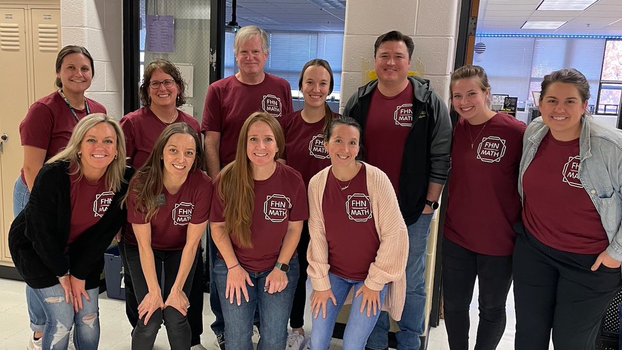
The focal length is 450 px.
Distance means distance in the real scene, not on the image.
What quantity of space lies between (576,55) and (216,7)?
34.6ft

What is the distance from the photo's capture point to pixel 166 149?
205 centimetres

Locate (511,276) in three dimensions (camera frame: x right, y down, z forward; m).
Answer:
(0.92, 0.47, 2.07)

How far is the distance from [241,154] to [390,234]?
76 centimetres

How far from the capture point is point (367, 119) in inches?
88.1

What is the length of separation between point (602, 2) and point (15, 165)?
8.20 m

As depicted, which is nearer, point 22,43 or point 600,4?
point 22,43

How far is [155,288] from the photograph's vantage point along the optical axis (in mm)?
2096

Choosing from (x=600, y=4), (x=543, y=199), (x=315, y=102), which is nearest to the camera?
(x=543, y=199)

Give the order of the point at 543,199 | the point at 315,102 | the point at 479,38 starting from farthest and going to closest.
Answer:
the point at 479,38, the point at 315,102, the point at 543,199

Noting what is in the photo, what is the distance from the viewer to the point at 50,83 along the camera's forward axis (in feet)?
10.3

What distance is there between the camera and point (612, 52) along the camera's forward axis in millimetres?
10523

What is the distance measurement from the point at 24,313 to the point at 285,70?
10660mm

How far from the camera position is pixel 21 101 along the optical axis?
3172 mm

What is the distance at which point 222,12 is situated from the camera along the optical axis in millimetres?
3150

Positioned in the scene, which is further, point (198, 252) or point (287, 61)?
point (287, 61)

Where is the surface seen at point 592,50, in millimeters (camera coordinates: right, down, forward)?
(6681, -2963, 10695)

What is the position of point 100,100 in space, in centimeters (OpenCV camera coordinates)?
(-146, -52, 313)

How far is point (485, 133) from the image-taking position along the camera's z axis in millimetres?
2045

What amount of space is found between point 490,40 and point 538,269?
425 inches

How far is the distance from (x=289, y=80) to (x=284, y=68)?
396mm

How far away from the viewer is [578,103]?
1.77 meters
